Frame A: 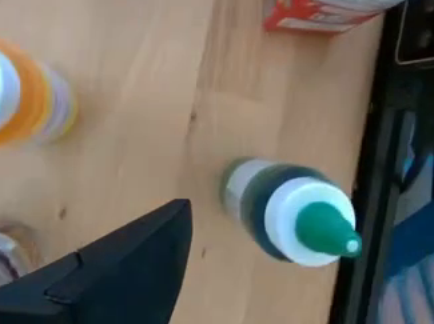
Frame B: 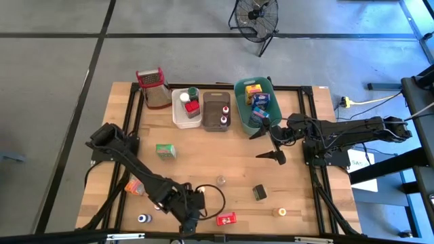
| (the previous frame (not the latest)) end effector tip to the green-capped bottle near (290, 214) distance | 3 centimetres |
